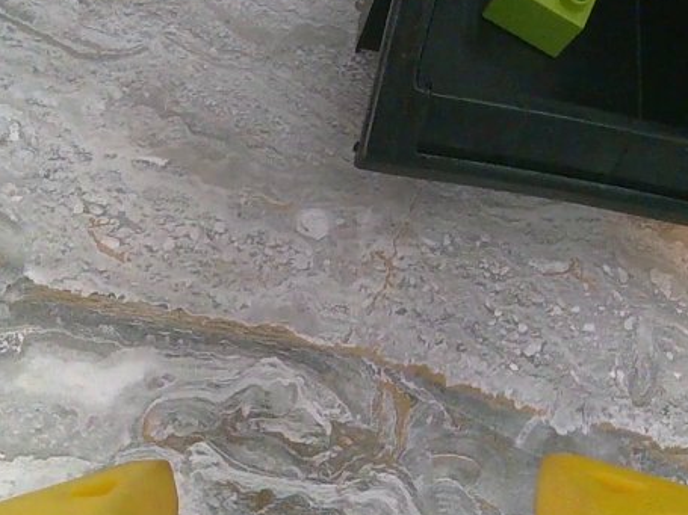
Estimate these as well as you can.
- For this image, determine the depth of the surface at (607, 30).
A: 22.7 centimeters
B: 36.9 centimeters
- A: 22.7 centimeters
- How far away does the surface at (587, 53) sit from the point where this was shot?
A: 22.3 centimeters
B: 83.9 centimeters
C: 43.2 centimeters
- A: 22.3 centimeters
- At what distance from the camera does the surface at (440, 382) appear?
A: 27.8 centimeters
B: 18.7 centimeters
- B: 18.7 centimeters
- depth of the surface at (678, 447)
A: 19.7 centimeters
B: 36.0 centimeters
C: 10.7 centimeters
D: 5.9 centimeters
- A: 19.7 centimeters
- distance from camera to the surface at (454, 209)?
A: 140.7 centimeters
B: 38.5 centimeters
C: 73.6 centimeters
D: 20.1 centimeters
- D: 20.1 centimeters
